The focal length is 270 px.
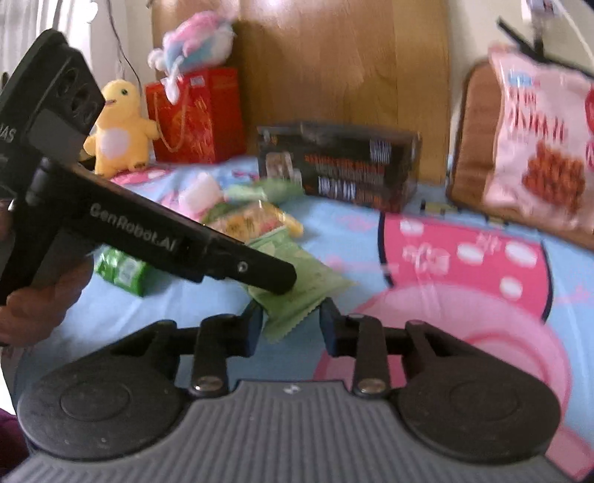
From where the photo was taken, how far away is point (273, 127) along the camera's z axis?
0.335 metres

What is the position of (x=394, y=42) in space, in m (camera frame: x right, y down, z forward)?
(0.166, -0.312, 0.337)

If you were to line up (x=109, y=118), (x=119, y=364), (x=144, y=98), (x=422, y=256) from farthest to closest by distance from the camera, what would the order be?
(x=144, y=98) → (x=109, y=118) → (x=422, y=256) → (x=119, y=364)

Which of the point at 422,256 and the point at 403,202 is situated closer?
the point at 422,256

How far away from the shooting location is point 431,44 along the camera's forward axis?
30.6 centimetres

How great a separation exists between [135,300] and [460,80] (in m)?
0.516

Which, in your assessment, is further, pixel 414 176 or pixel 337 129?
pixel 337 129

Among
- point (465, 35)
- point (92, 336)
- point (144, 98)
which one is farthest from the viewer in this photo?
point (144, 98)

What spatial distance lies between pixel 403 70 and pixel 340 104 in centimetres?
13.3

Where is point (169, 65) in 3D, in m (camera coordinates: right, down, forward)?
(-0.232, -0.335, 0.423)

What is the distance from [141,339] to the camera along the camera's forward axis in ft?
0.242

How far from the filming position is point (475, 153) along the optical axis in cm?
36.0

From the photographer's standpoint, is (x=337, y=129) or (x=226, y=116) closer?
(x=337, y=129)

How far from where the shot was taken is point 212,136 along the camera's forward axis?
0.494m

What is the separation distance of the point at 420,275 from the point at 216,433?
19.6 centimetres

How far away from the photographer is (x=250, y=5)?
0.414 meters

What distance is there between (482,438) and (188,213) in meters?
0.326

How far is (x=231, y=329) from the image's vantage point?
92mm

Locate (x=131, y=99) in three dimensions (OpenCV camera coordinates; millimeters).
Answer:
(-332, -293, 461)

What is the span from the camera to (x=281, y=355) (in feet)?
0.495

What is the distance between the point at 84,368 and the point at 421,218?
311 millimetres

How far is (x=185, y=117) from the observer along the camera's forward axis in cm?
49.2

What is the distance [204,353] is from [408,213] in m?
0.282
